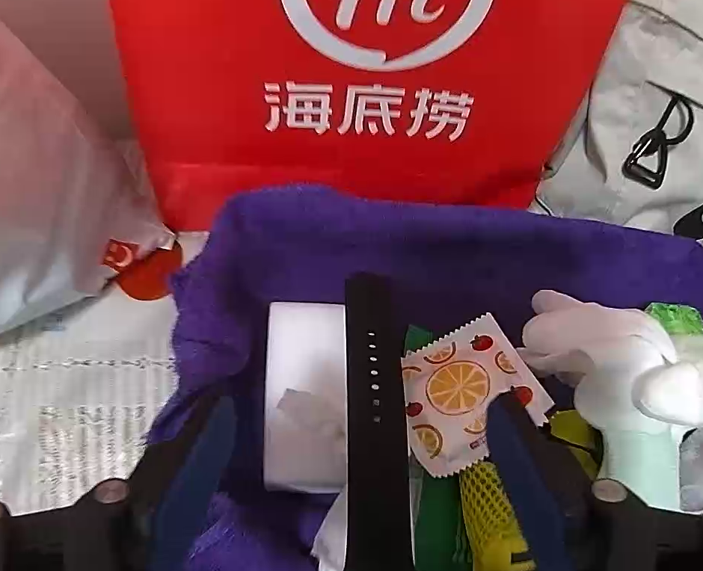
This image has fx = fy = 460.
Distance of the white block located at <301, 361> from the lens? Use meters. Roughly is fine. It's roughly 0.19 meters from the lens.
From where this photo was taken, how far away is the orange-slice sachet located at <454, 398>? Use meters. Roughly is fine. Roughly 0.20 meters from the viewpoint.
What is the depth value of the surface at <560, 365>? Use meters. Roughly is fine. The depth is 0.18 meters.
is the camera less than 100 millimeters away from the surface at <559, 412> no
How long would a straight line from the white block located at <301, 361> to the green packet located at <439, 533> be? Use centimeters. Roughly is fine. Roughly 9 centimeters in a straight line.
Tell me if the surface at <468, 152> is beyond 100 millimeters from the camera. yes
